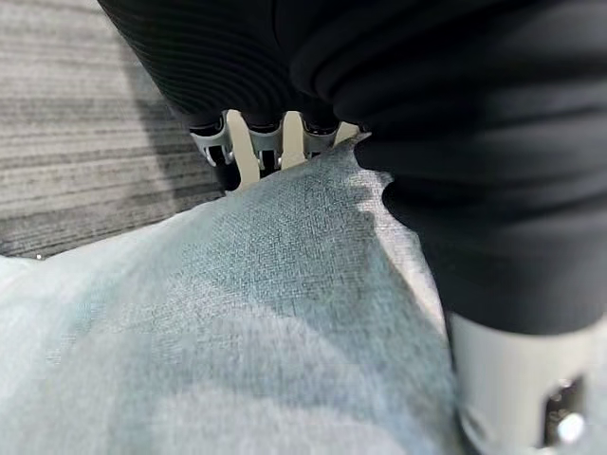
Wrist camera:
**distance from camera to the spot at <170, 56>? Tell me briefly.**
The z-distance from the camera to the spot at <170, 56> is 7.6 cm.

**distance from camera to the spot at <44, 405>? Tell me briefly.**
The z-distance from the camera to the spot at <44, 405> is 8.6 cm.

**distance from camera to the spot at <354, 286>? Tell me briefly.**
The z-distance from the camera to the spot at <354, 286> is 7.7 cm.

